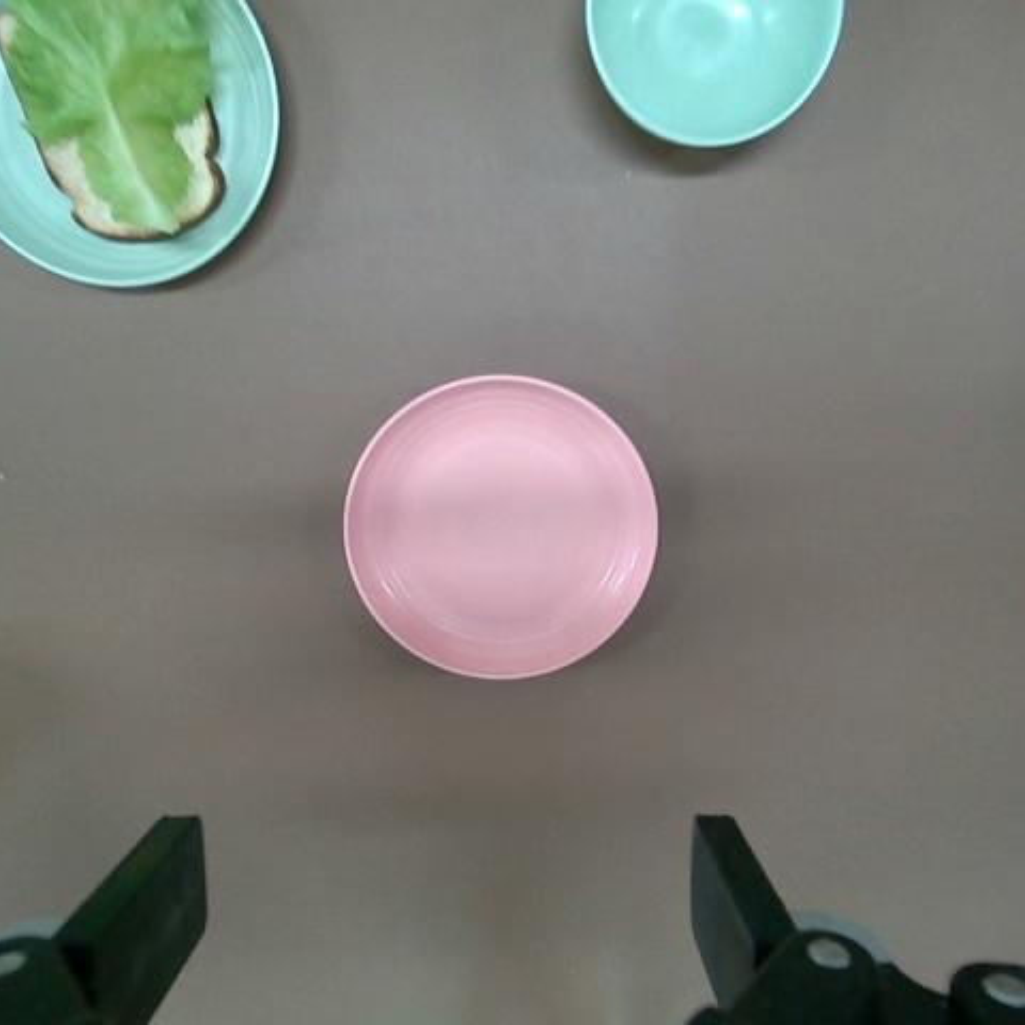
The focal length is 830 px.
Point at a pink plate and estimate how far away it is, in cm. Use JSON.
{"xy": [500, 528], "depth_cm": 54.7}
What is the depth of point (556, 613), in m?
0.557
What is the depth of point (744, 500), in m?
0.543
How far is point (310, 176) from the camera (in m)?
0.500
